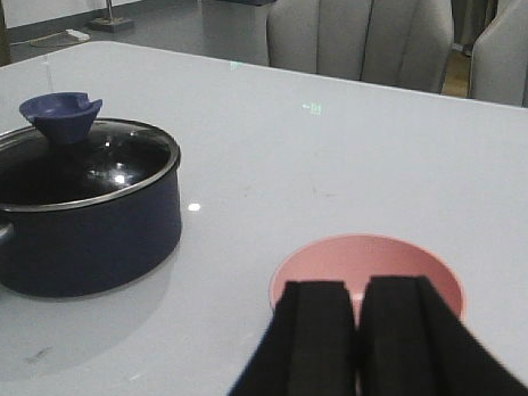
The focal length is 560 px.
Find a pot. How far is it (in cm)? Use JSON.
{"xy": [82, 200], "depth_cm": 42.0}
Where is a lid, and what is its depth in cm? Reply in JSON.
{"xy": [32, 174], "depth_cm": 43.6}
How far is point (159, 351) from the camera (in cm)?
40.6
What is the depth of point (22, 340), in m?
0.41
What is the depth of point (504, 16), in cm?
123.8
